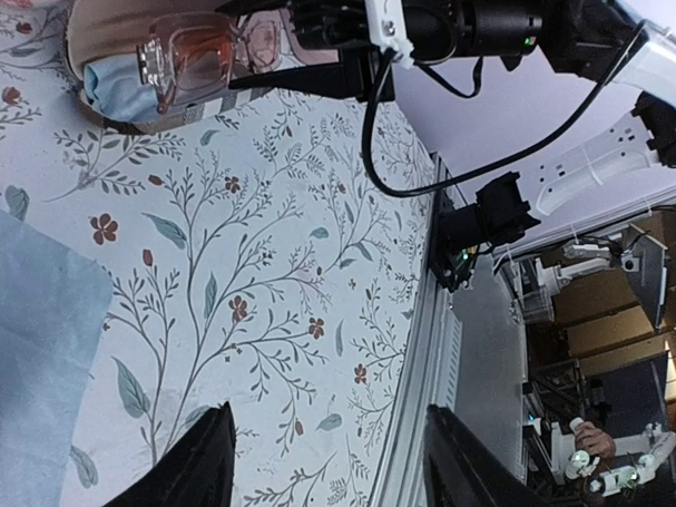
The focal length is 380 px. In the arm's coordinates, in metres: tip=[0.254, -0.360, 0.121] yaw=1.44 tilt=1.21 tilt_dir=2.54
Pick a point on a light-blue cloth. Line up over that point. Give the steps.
Light-blue cloth: pixel (116, 94)
Spot straight below the gripper: (144, 418)
Error right in the image ~ -0.073 m
Error up in the image ~ 0.140 m
Image right, in the arm's axes = (cos(yaw), sin(yaw)) = (cos(1.44), sin(1.44)) = (0.130, 0.991)
Image up, in the arm's axes = (-sin(yaw), cos(yaw)) = (-0.991, 0.130)
Move = error right * image right + error up * image up = -0.073 * (0.130, 0.991) + 0.140 * (-0.991, 0.130) = (-0.148, -0.054) m
Target = tip + move = (0.254, -0.360) + (-0.148, -0.054) = (0.106, -0.414) m
Distance to move = sqrt((-0.148)**2 + (-0.054)**2) = 0.158 m
Lined up before the move (within 0.02 m)? 0.158 >= 0.02, so no
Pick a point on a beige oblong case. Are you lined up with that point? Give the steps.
Beige oblong case: pixel (111, 16)
Spot straight below the gripper: (144, 418)
Error right in the image ~ -0.101 m
Error up in the image ~ 0.187 m
Image right, in the arm's axes = (cos(yaw), sin(yaw)) = (cos(1.44), sin(1.44)) = (0.130, 0.991)
Image up, in the arm's axes = (-sin(yaw), cos(yaw)) = (-0.991, 0.130)
Move = error right * image right + error up * image up = -0.101 * (0.130, 0.991) + 0.187 * (-0.991, 0.130) = (-0.198, -0.076) m
Target = tip + move = (0.254, -0.360) + (-0.198, -0.076) = (0.056, -0.436) m
Distance to move = sqrt((-0.198)**2 + (-0.076)**2) = 0.212 m
Lined up (within 0.02 m)? 0.212 >= 0.02, so no
